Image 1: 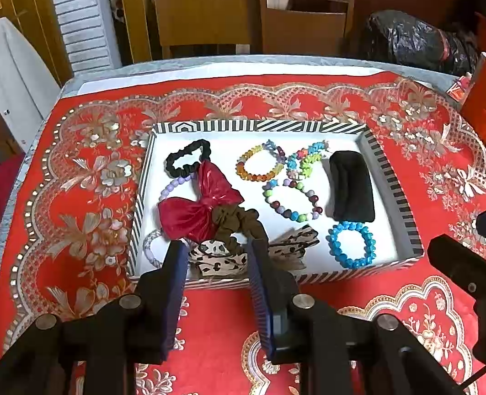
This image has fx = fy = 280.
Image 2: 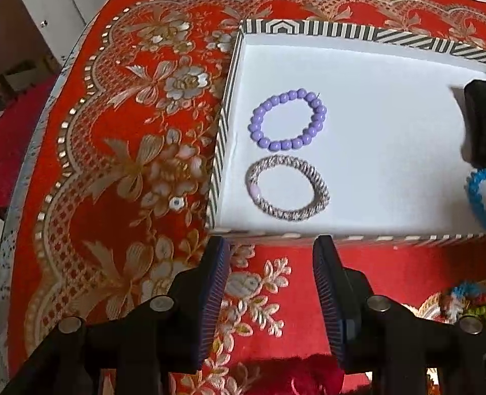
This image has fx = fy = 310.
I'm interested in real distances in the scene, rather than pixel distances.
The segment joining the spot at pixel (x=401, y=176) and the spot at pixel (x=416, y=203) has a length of 0.027m.
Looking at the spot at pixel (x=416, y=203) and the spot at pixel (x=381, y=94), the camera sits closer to the spot at pixel (x=416, y=203).
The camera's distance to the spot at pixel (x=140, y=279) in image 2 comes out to 0.228m.
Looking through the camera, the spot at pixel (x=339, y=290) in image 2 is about 0.087m away.
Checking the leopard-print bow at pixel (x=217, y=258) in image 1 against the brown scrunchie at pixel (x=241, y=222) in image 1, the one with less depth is the leopard-print bow.
